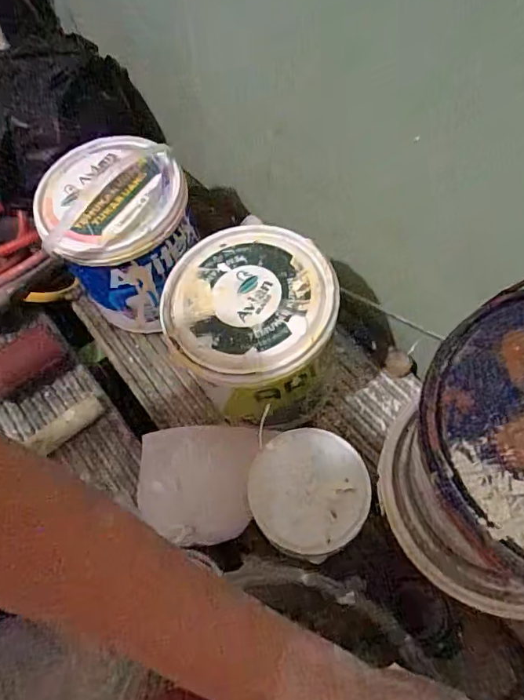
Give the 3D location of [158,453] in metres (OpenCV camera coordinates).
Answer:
(-0.110, 0.110, 0.529)

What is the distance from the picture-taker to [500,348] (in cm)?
25.7

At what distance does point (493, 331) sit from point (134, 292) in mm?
457

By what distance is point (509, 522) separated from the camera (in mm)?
228

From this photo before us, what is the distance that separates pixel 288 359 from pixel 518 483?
250 millimetres

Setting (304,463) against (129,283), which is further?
(129,283)

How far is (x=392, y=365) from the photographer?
63.8 centimetres

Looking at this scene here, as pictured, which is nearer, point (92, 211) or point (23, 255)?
point (92, 211)

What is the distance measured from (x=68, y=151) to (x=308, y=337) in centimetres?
39.0

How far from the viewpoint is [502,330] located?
0.855ft

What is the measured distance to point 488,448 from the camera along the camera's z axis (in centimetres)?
24.1

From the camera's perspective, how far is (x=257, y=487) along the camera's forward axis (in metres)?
0.44

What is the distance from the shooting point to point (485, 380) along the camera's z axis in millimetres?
253

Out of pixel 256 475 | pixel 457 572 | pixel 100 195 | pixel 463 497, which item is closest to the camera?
pixel 463 497

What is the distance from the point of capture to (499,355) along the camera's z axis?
0.26 meters

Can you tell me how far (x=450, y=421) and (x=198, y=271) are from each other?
0.33 m

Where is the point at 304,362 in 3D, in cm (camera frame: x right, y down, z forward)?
(4.0, 1.1, 46.2)

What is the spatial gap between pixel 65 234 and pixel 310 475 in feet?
1.18

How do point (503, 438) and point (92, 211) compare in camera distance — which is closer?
point (503, 438)

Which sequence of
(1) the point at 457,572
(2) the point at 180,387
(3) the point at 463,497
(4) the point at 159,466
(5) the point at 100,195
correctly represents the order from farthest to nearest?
1. (2) the point at 180,387
2. (5) the point at 100,195
3. (4) the point at 159,466
4. (1) the point at 457,572
5. (3) the point at 463,497

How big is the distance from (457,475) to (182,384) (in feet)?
1.58

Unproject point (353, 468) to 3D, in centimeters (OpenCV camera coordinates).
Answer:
(8.0, 10.4, 44.2)

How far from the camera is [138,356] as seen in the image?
696 mm
